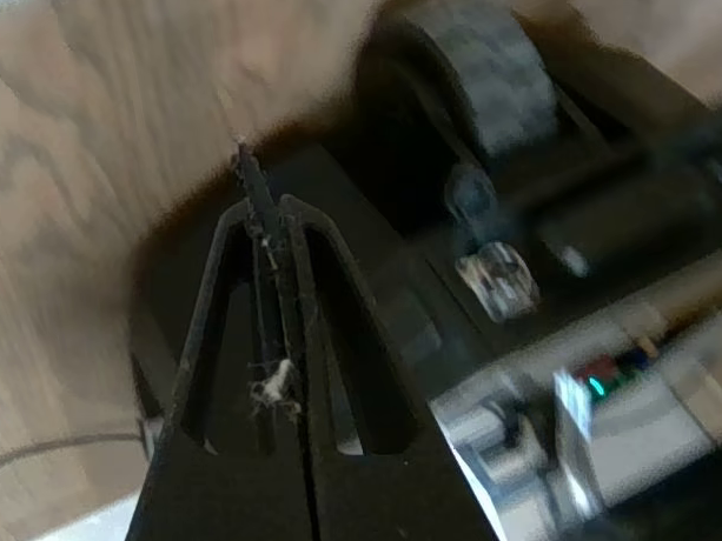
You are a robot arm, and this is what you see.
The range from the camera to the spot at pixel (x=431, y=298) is 38.0 centimeters.
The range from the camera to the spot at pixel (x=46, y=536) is 106.1 centimeters.
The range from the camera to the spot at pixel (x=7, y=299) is 54.0 centimeters.
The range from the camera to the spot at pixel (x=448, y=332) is 37.2 centimeters.
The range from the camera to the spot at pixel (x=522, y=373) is 38.5 centimeters.
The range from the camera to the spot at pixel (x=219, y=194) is 56.8 centimeters.
